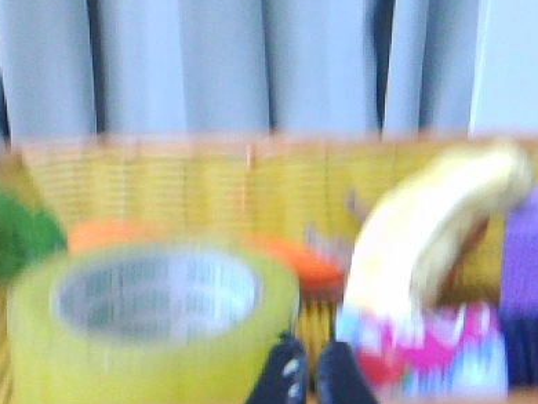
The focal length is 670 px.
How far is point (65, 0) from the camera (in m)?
0.588
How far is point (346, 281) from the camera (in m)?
0.365
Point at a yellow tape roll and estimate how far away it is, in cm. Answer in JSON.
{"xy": [156, 324], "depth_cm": 31.5}
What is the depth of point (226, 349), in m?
0.230
